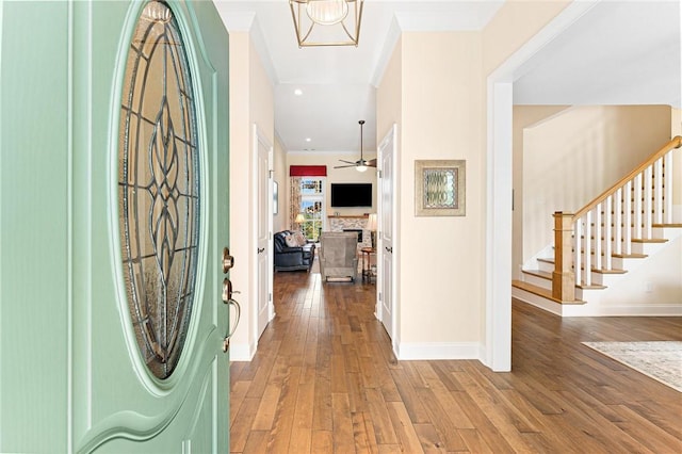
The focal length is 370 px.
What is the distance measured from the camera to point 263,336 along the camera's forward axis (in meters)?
3.84

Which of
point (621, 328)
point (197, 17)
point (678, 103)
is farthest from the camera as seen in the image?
point (678, 103)

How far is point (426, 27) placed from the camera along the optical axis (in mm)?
3201

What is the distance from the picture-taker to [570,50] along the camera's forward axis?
11.2 feet

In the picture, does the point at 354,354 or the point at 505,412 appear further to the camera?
the point at 354,354

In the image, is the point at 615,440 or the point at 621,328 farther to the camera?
the point at 621,328

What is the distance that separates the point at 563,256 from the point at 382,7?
3.75 metres

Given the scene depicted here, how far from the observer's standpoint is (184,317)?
99cm

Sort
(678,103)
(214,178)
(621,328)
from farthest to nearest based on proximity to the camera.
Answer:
(678,103) → (621,328) → (214,178)

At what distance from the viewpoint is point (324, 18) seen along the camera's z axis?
2385mm

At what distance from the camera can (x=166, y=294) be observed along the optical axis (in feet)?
2.91

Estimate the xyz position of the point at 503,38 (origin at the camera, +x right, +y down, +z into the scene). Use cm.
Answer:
(126, -146, 284)

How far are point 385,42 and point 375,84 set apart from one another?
38.0 inches

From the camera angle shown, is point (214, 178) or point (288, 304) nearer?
point (214, 178)

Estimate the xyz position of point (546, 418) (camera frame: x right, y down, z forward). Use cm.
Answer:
(128, 120, 229)

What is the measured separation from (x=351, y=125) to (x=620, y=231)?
16.2 feet

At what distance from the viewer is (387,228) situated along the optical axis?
4.08m

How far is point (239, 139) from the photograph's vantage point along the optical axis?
10.8ft

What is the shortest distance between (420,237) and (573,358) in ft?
5.70

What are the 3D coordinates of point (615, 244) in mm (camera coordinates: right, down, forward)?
(3703, 237, 4930)

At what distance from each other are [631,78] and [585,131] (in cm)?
228

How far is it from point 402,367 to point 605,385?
1508 mm

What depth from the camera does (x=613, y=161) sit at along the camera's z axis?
20.7ft
